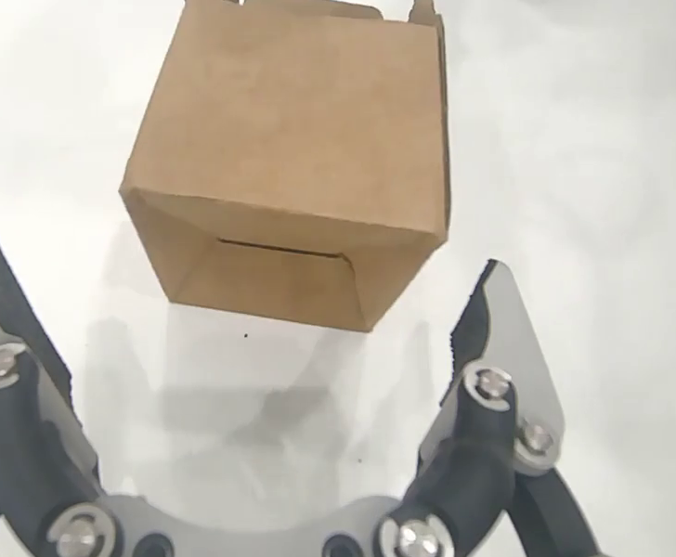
What's the distance to the point at 558,207 from the camera position?
1: 34.2 cm 2: 52.5 cm 3: 14.5 cm 4: 22.3 cm
4: 22.3 cm
Farther one, the point at 4,348 or the point at 591,488?
1: the point at 591,488 2: the point at 4,348
1: the point at 591,488
What depth does the camera see the point at 440,280 at?
1: 9.3 cm 2: 19.5 cm 3: 13.5 cm
2: 19.5 cm
what depth is the point at 256,31 at
1: 25.6 cm 2: 12.5 cm
2: 12.5 cm
depth of the point at 313,418
1: 42.0 cm 2: 26.1 cm 3: 10.1 cm 4: 16.2 cm
4: 16.2 cm
From this vantage point, how far off is the point at 157,195?
1: 9.9 cm 2: 19.1 cm
1: 9.9 cm
Any idea how far the point at 558,207 is from the point at 591,488?
1: 20.5 cm 2: 11.9 cm
2: 11.9 cm
